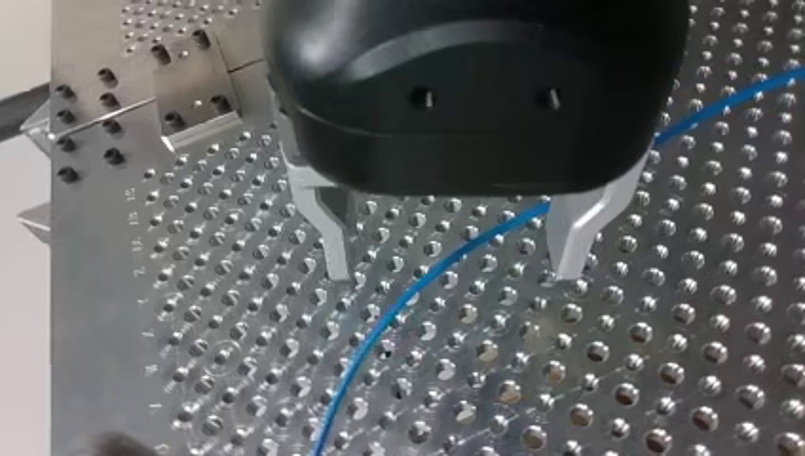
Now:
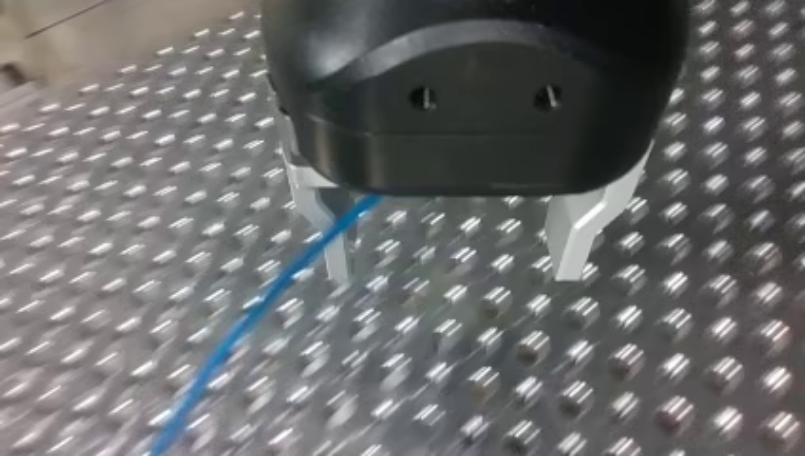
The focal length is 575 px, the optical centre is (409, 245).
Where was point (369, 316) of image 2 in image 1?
[488, 346]
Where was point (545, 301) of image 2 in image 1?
[637, 360]
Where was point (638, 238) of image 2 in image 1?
[728, 320]
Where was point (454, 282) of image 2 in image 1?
[562, 330]
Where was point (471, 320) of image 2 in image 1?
[572, 364]
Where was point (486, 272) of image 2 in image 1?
[590, 327]
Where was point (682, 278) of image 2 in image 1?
[761, 361]
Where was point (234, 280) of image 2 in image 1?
[384, 298]
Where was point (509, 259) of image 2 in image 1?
[611, 319]
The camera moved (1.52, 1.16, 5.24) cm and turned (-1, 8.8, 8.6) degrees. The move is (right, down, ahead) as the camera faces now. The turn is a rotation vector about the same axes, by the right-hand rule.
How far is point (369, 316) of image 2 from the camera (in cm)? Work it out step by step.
In image 1: (488, 346)
Lens distortion: small
Corrected for the turn = (488, 346) rotated by (1, -8.8, -8.6) degrees = (413, 328)
Shift in x = 413 - 369 = 44 px
Pixels from centre = 413 - 409 = 4 px
Depth = (focal length · move right - pixels from centre · move ahead) / shift = (575 · 1.52 - 4 · 5.24) / 44 = (874 - 20.96) / 44 = 853.04 / 44 = 19.4 cm
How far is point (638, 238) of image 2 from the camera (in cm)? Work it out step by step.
In image 1: (728, 320)
Lens distortion: small
Corrected for the turn = (728, 320) rotated by (1, -8.8, -8.6) degrees = (627, 266)
Shift in y = 266 - 238 = 28 px
Pixels from centre = 266 - 245 = 21 px
Depth = (focal length · move down - pixels from centre · move ahead) / shift = (575 · 1.16 - 21 · 5.24) / 28 = (667 - 110.04) / 28 = 556.96 / 28 = 19.9 cm
